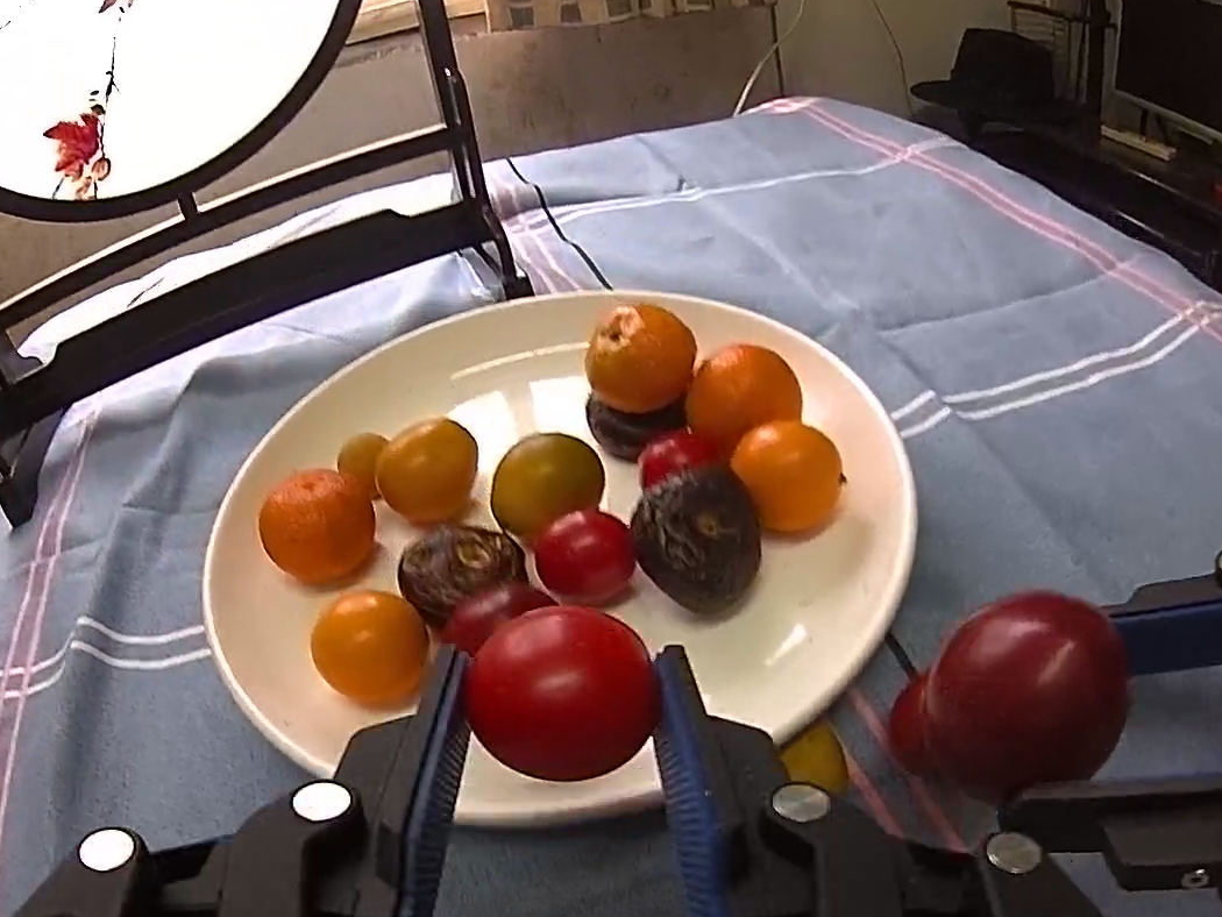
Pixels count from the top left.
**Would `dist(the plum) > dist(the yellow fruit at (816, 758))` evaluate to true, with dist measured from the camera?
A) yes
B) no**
B)

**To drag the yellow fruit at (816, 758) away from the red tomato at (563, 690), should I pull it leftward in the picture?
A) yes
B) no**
B)

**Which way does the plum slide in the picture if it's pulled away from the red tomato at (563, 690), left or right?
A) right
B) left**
A)

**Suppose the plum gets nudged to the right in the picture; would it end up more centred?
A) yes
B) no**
B)

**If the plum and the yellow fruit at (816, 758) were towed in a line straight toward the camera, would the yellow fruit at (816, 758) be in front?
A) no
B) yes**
A)

